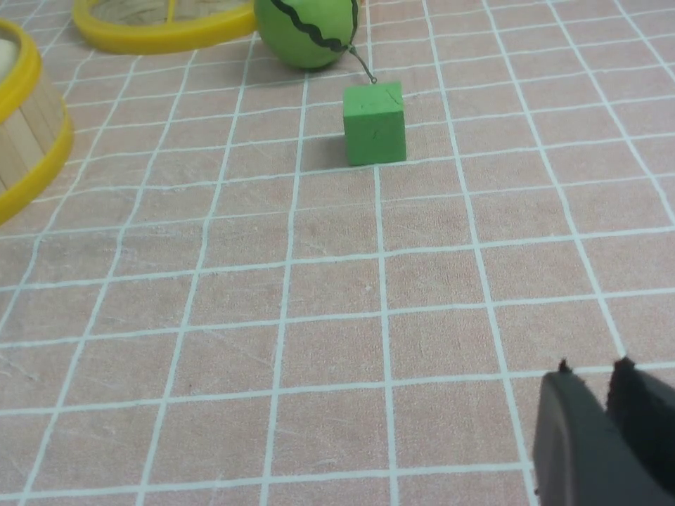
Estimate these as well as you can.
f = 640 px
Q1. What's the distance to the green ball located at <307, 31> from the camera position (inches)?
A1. 17.8

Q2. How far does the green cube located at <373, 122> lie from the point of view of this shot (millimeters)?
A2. 379

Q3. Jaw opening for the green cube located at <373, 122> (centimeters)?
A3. 3.6

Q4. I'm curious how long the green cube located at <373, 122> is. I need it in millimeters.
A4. 51

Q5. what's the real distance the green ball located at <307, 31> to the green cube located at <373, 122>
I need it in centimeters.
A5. 11.6

